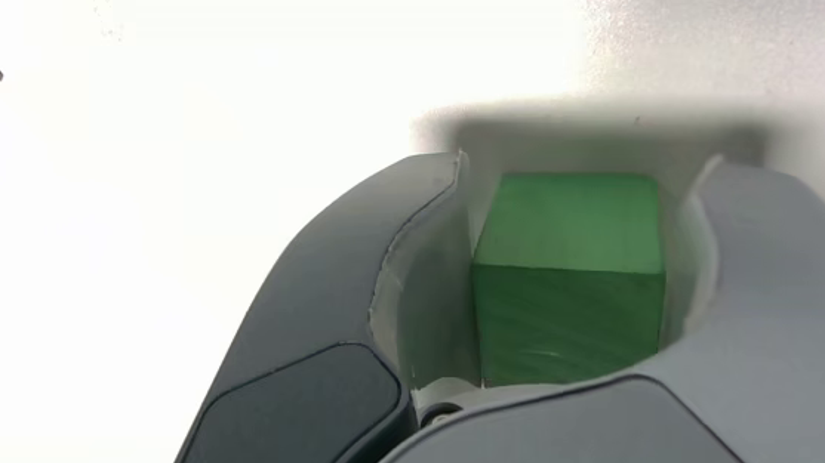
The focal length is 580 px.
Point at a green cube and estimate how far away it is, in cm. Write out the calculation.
Position in the image: (570, 278)
Edge pixels: (472, 281), (663, 272)
Span in the image = sqrt((663 - 472)^2 + (281 - 272)^2) = 191 px
Real span: about 3.7 cm
Distance = focal length * real span / span in the image = 580 * 3.7 / 191 = 11.2 cm
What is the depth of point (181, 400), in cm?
25.1
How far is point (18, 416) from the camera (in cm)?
29.4
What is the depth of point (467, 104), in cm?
14.5
